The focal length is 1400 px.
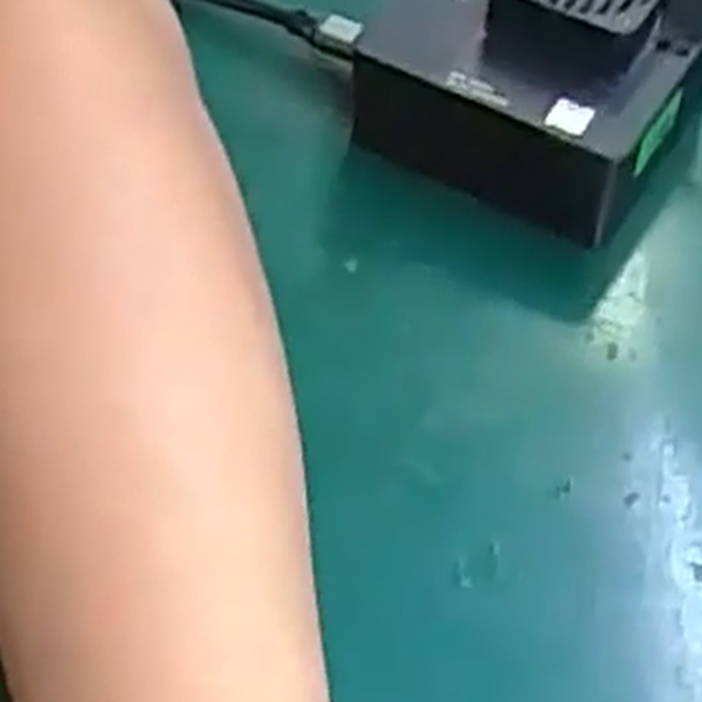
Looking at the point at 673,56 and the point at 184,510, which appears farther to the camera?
the point at 673,56

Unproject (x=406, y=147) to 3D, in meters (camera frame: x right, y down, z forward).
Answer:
(0.015, -0.053, 0.374)

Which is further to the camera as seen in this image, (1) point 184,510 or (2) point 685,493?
(2) point 685,493

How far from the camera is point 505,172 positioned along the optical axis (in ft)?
1.186

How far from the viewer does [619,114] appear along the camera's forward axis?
35.4 centimetres

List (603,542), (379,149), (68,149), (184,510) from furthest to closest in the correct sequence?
(379,149), (603,542), (68,149), (184,510)

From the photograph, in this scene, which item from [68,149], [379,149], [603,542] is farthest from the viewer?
[379,149]

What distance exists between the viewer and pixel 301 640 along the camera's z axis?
0.228m

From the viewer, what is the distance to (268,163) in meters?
0.378

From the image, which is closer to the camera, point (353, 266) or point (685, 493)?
point (685, 493)

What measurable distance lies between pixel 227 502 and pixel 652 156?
6.83 inches

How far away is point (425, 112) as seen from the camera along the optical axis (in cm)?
35.9

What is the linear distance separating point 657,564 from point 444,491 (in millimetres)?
50

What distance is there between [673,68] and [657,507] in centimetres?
11.6

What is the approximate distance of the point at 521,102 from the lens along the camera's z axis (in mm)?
345

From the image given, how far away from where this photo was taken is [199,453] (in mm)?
241

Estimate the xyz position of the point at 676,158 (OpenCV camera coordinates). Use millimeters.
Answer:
(87, -52, 375)

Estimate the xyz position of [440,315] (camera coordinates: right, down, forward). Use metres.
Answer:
(0.022, -0.009, 0.347)

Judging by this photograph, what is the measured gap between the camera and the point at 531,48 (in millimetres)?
362

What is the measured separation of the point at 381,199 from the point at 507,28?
0.177ft

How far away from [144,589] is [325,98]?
191 mm

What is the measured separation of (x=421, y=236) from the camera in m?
0.365

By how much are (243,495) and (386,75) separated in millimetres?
152
